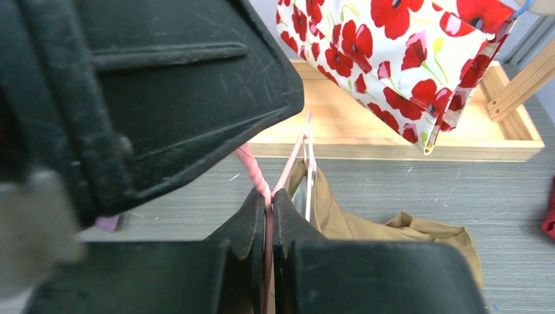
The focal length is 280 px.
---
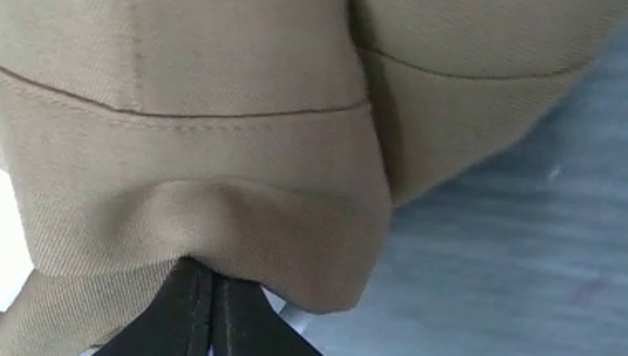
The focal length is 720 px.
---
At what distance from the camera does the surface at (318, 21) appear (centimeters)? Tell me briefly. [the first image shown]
I'd say 41.4 cm.

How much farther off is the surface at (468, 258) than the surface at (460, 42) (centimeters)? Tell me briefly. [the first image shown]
Something like 20.9 cm.

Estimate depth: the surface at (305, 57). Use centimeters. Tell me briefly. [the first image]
Around 49.4 cm.

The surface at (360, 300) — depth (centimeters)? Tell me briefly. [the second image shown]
About 15.5 cm from the camera.

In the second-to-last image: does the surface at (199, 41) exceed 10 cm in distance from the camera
no

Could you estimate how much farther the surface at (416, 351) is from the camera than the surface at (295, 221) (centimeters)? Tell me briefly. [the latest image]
by 2.2 cm

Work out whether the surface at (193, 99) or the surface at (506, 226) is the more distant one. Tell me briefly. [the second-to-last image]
I think the surface at (506, 226).

